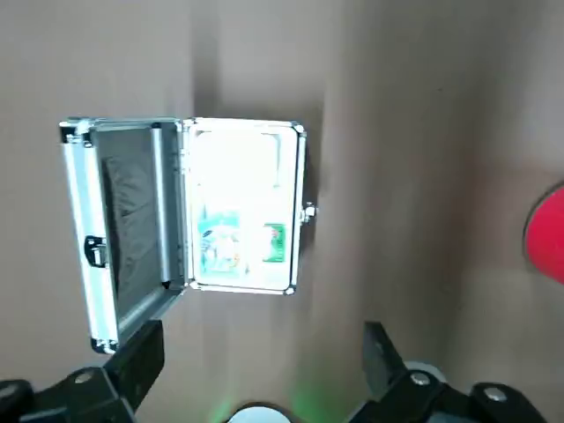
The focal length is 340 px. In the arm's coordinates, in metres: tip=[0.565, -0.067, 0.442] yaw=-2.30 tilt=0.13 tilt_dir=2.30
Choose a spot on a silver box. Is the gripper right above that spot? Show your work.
Silver box: at (203, 221)
Spot straight below the gripper: (284, 191)
Gap right in the picture: about -0.122 m
Gap up in the picture: about -0.046 m
Picture right, in the arm's axes = (cos(yaw), sin(yaw)) = (cos(-2.30), sin(-2.30)) = (-0.666, -0.746)
Picture up, in the arm's axes = (-sin(yaw), cos(yaw)) = (0.746, -0.666)
Move = gap right * picture right + gap up * picture up = -0.122 * (-0.666, -0.746) + (-0.046) * (0.746, -0.666) = (0.047, 0.122) m
Target = tip + move = (0.565, -0.067) + (0.047, 0.122) = (0.612, 0.055) m
Length of the move = sqrt(0.047^2 + 0.122^2) = 0.131 m
Lined up (within 0.02 m)? 0.131 >= 0.02, so no
